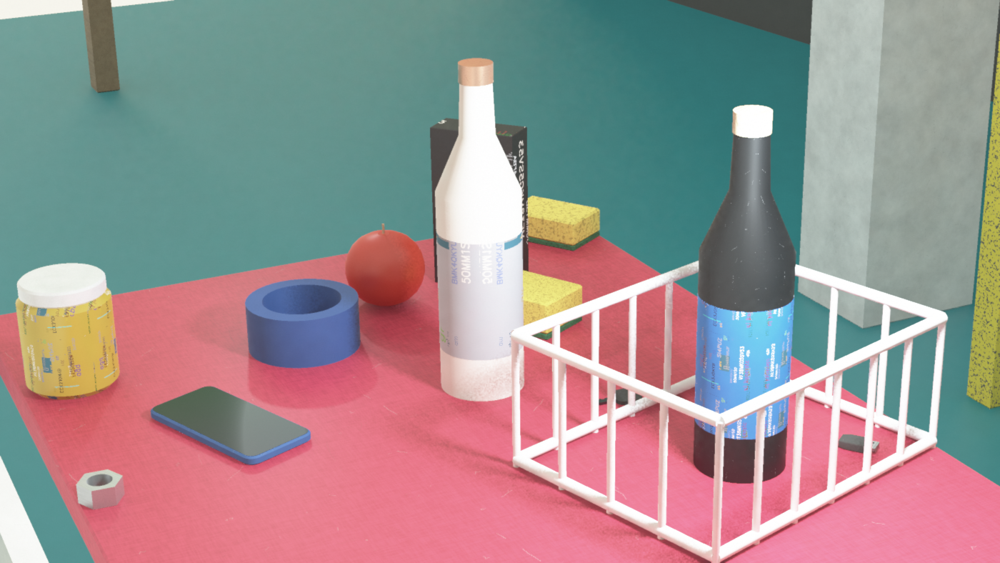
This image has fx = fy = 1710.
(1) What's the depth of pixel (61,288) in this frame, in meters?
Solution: 1.53
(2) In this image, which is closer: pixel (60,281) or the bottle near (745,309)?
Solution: bottle near (745,309)
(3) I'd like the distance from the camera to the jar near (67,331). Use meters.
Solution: 1.52
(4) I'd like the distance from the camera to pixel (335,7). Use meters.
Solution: 5.86
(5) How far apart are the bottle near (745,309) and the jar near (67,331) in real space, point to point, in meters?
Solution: 0.61
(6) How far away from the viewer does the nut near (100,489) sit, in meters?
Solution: 1.36
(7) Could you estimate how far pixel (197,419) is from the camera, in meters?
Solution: 1.49
